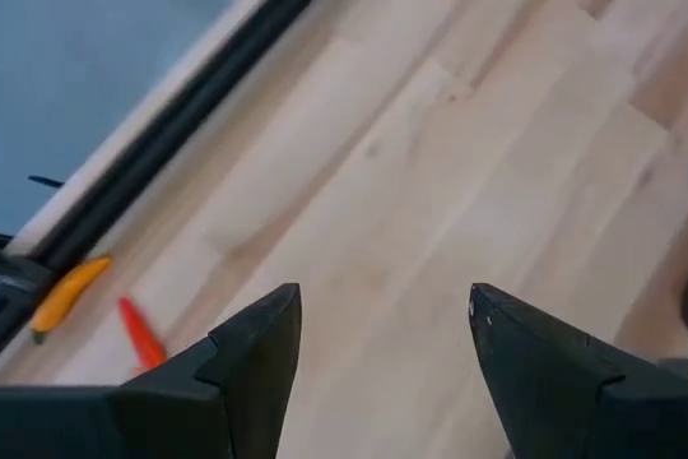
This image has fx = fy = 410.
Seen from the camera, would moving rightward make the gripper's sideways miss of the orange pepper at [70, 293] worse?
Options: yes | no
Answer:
yes
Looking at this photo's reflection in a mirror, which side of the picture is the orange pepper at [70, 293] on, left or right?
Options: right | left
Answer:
right
